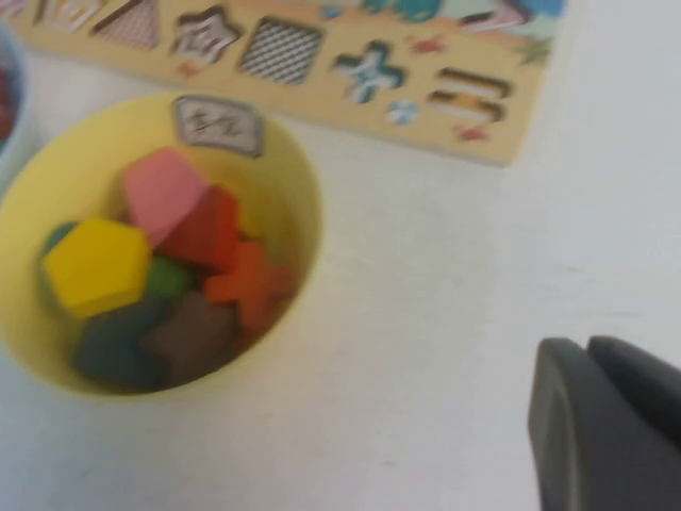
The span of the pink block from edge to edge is 1.3 inches.
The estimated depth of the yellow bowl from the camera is 10.1 inches.
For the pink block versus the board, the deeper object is the board.
